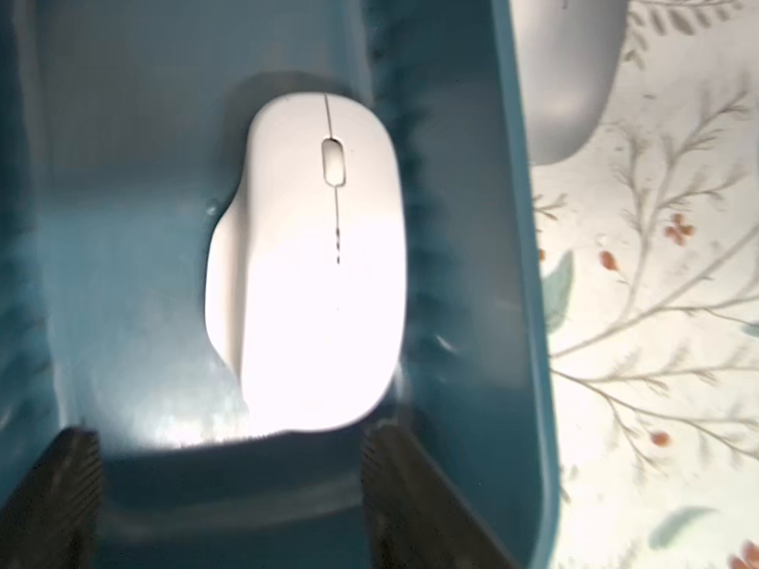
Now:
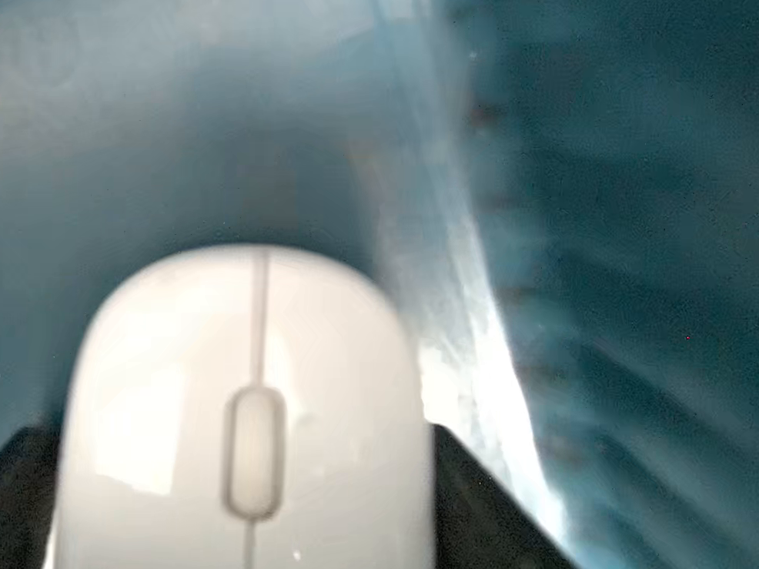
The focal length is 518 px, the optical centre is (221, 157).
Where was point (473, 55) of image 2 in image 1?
[367, 18]
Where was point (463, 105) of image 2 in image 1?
[361, 39]
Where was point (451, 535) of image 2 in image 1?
on the gripper
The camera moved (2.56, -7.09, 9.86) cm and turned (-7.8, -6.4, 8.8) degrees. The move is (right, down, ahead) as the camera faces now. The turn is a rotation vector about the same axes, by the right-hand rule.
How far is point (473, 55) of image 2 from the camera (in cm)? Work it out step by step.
Same point in image 1: (367, 18)
Lens distortion: small, but non-square pixels can throw off triangulation
Depth by eye ~ 8.7 cm
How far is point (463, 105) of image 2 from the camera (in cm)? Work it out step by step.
Same point in image 1: (361, 39)
Lens distortion: small
Corrected for the turn = (361, 39) rotated by (7.8, 6.4, -8.8) degrees = (406, -71)
Parallax in y = -71 - 105 = -176 px
Pixels from centre = -71 - 157 = -228 px
Depth = (focal length * move down - pixels from centre * move ahead) / parallax = (518 * (-7.09) - (-228) * 9.86) / (-176) = (-3672.62 - (-2248.08)) / (-176) = -1424.54 / (-176) = 8.1 cm
